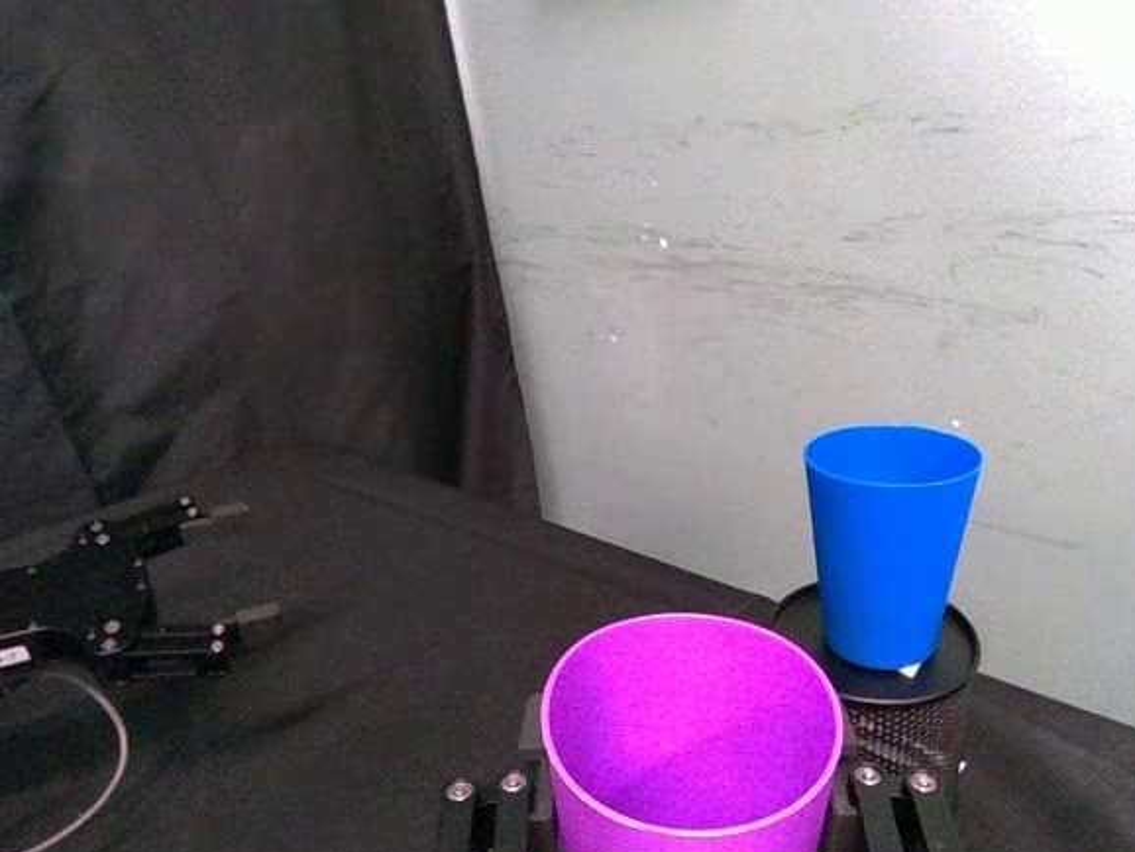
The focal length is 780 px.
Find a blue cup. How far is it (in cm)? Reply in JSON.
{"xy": [892, 489], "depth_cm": 25.9}
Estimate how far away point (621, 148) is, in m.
0.809
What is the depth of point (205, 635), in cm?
35.1
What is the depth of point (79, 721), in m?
0.449
